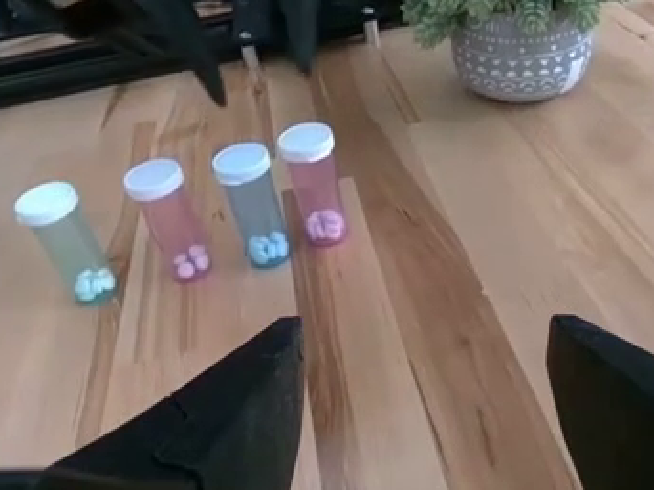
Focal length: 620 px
### To come in line with the stationary gripper, must the white cap at <308, 140> move to the left?
No.

### Toward the white cap at <308, 140>: must the pink bottle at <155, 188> shift left or right in the frame?
Right.

